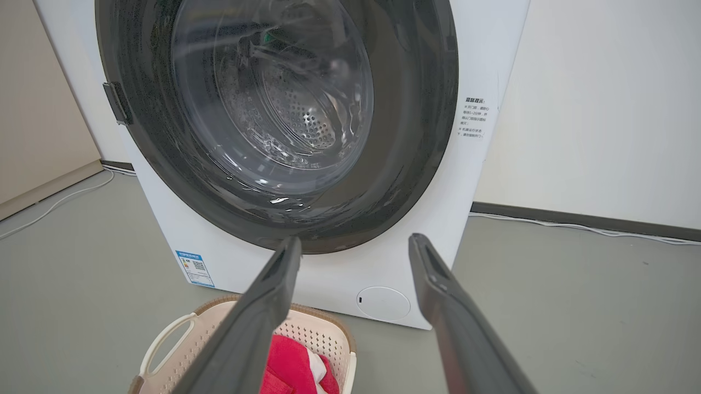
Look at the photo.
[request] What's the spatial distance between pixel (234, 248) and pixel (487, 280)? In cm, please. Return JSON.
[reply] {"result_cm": 62.7}
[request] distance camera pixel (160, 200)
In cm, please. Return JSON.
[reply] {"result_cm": 52.3}
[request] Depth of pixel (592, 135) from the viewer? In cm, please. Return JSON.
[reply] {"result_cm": 67.7}
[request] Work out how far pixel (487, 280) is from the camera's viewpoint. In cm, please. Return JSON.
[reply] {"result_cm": 70.2}
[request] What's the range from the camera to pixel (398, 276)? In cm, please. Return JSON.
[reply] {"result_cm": 48.9}
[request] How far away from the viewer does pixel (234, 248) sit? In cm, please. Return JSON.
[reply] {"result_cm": 55.1}
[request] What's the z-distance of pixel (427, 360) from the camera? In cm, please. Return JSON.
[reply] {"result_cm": 53.3}
